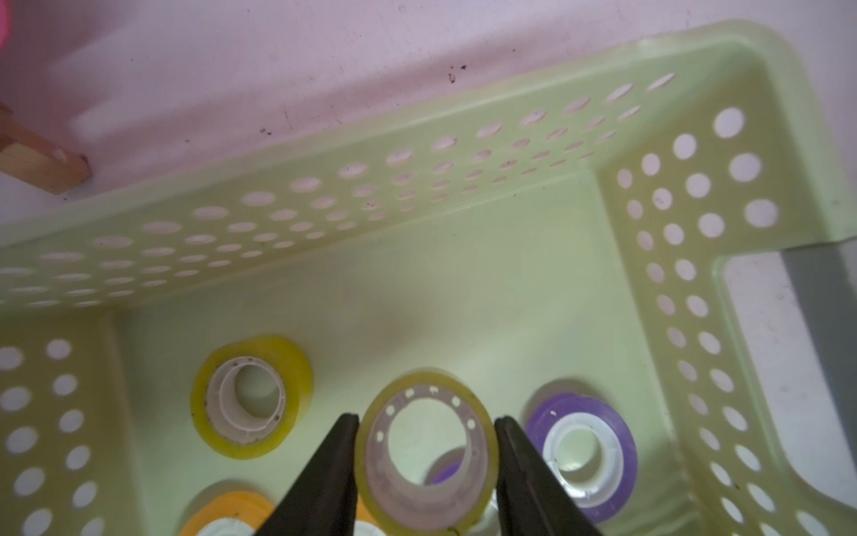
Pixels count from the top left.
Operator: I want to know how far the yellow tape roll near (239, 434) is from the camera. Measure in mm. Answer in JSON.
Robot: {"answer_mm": 136}
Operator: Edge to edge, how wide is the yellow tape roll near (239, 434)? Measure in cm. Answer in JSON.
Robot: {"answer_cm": 4.8}
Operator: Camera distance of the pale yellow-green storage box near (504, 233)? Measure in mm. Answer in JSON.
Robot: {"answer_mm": 161}
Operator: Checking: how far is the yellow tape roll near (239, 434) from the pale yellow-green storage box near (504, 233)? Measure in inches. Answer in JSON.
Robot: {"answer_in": 6.2}
